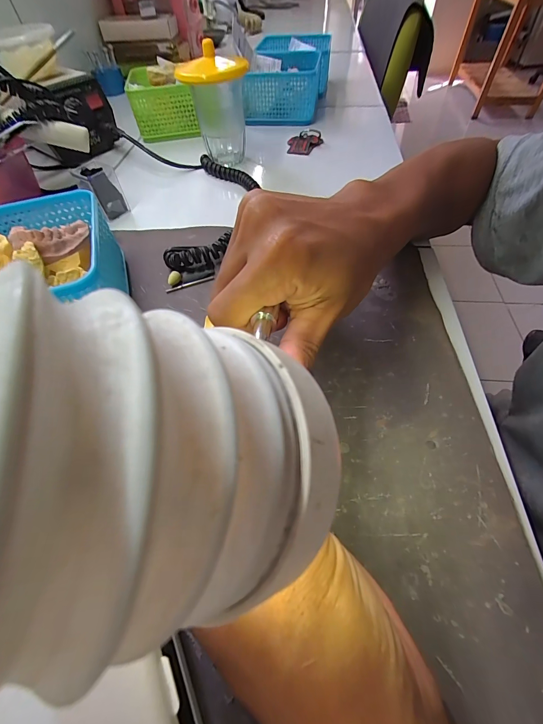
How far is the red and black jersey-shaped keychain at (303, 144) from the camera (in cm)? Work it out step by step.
Edge pixels: (287, 153), (321, 133)
Real size ~ 5.6 cm
Apparent size = sqrt((321 - 287)**2 + (153 - 133)**2) = 39 px
Focal length ~ 300 px
Depth = focal length * real size / apparent size = 300 * 5.6 / 39 = 43.1 cm
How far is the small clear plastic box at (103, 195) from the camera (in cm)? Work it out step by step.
Edge pixels: (81, 166), (125, 213)
Real size ~ 7.2 cm
Apparent size = sqrt((125 - 81)**2 + (213 - 166)**2) = 64 px
Depth = focal length * real size / apparent size = 300 * 7.2 / 64 = 33.8 cm
